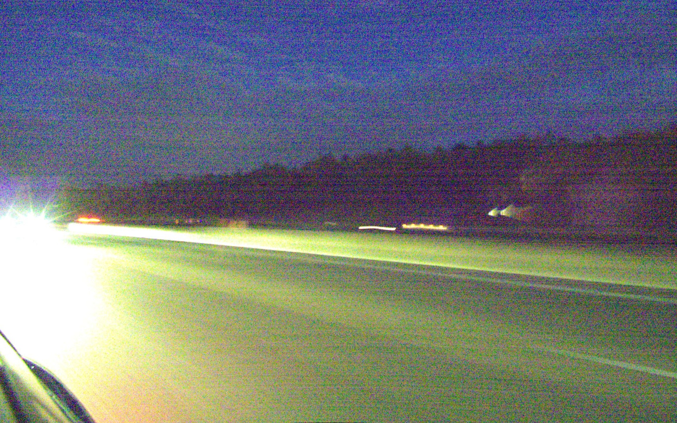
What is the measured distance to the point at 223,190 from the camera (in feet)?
215

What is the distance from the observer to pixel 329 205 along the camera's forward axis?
47.5m

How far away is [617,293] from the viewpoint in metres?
6.06

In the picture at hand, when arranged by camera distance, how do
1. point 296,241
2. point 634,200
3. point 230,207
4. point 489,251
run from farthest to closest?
1. point 230,207
2. point 634,200
3. point 296,241
4. point 489,251

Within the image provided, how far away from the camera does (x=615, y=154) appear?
27038 millimetres

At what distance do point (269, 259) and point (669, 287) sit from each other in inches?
380

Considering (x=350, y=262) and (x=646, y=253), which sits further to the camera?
(x=350, y=262)

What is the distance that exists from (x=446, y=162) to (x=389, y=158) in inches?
328

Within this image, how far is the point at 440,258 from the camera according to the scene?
31.3ft

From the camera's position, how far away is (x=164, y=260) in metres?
11.7

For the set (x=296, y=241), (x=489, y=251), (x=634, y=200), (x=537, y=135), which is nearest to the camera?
(x=489, y=251)

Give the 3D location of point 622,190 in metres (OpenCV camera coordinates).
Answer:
(21.95, -1.49, 26.71)

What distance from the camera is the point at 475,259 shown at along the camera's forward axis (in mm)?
8964

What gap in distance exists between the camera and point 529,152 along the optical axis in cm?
3532

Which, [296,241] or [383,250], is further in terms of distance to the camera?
[296,241]

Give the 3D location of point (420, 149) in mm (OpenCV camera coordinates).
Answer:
(10948, -7404, 44100)

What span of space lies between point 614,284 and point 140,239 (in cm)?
2365

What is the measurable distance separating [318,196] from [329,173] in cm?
489

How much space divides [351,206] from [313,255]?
33549 mm

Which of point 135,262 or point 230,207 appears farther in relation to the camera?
point 230,207

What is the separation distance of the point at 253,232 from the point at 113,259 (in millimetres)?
5320

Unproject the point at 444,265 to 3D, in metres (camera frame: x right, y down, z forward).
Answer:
(2.96, 1.44, 9.41)

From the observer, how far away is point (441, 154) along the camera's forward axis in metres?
38.4
